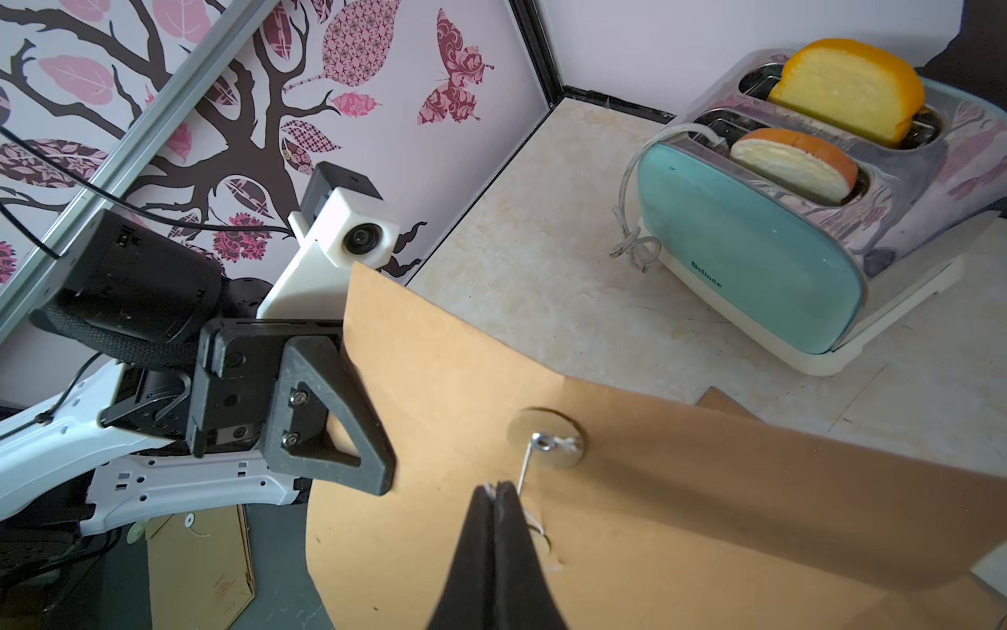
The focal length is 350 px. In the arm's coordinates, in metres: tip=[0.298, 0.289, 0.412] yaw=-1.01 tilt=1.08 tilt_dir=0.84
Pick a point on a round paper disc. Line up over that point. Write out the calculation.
Round paper disc: pixel (546, 439)
Spot straight below the gripper: (525, 509)
Gap right in the image ~ 0.013 m
Gap up in the image ~ 0.017 m
Image right, in the arm's axes = (cos(yaw), sin(yaw)) = (cos(-1.01), sin(-1.01)) = (0.532, -0.847)
Image up, in the arm's axes = (-sin(yaw), cos(yaw)) = (0.847, 0.532)
Move = gap right * image right + gap up * image up = 0.013 * (0.532, -0.847) + 0.017 * (0.847, 0.532) = (0.021, -0.002) m
Target = tip + move = (0.298, 0.289) + (0.021, -0.002) = (0.319, 0.287) m
Length of the move = sqrt(0.021**2 + (-0.002)**2) = 0.021 m
Lined up already (within 0.02 m)? 0.021 >= 0.02, so no
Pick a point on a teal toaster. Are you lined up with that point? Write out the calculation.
Teal toaster: pixel (762, 256)
Spot straight below the gripper: (525, 509)
Gap right in the image ~ 0.154 m
Gap up in the image ~ 0.198 m
Image right, in the arm's axes = (cos(yaw), sin(yaw)) = (cos(-1.01), sin(-1.01)) = (0.532, -0.847)
Image up, in the arm's axes = (-sin(yaw), cos(yaw)) = (0.847, 0.532)
Move = gap right * image right + gap up * image up = 0.154 * (0.532, -0.847) + 0.198 * (0.847, 0.532) = (0.250, -0.025) m
Target = tip + move = (0.298, 0.289) + (0.250, -0.025) = (0.548, 0.264) m
Length of the move = sqrt(0.250**2 + (-0.025)**2) = 0.251 m
Lined up (within 0.02 m)? 0.251 >= 0.02, so no
